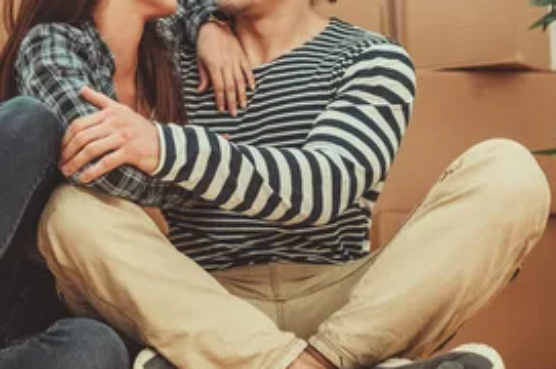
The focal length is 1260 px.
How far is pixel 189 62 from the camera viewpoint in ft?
5.68

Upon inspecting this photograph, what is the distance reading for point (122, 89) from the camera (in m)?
1.65

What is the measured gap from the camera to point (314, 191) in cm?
144

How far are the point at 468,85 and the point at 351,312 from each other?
107cm

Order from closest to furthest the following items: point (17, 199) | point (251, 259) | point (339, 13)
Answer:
point (17, 199) → point (251, 259) → point (339, 13)

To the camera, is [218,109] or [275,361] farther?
[218,109]

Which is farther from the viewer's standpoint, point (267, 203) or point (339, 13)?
point (339, 13)

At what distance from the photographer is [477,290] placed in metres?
1.48

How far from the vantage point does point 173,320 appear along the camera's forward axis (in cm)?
139

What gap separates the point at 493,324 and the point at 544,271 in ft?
0.52

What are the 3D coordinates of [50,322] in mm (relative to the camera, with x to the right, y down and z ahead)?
(-278, 170, 1532)

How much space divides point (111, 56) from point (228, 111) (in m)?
0.17

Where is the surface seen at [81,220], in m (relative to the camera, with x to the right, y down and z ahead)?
(-0.22, 0.04, 1.39)

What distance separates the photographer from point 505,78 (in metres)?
2.44

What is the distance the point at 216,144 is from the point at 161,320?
0.67ft

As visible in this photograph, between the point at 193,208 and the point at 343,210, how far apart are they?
0.22 meters

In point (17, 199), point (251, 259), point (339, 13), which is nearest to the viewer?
point (17, 199)

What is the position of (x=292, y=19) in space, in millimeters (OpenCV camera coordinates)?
(20, -227, 1736)

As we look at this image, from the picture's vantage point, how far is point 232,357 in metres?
1.38

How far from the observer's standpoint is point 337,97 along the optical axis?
1583 mm

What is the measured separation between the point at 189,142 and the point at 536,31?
1271mm

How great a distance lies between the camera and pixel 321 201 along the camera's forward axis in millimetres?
1443

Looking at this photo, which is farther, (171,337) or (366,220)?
(366,220)
